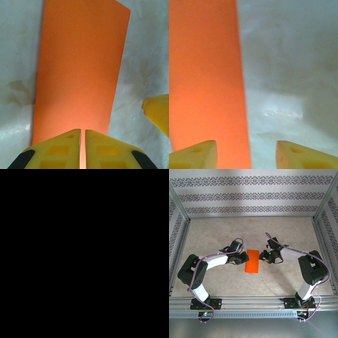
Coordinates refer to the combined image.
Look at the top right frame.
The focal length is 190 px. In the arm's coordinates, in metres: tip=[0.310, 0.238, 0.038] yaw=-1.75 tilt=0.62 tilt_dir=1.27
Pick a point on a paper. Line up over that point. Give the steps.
Paper: at (196, 57)
Spot straight below the gripper: (273, 122)
Gap right in the picture: about -0.063 m
Gap up in the picture: about 0.031 m
Picture right, in the arm's axes = (cos(yaw), sin(yaw)) = (cos(-1.75), sin(-1.75)) = (-0.178, -0.984)
Picture up, in the arm's axes = (-sin(yaw), cos(yaw)) = (0.984, -0.178)
Move = gap right * picture right + gap up * picture up = -0.063 * (-0.178, -0.984) + 0.031 * (0.984, -0.178) = (0.042, 0.056) m
New position = tip + move = (0.310, 0.238) + (0.042, 0.056) = (0.352, 0.294) m
Distance to move = sqrt(0.042^2 + 0.056^2) = 0.070 m
Lined up before the move (within 0.02 m)? 0.070 >= 0.02, so no
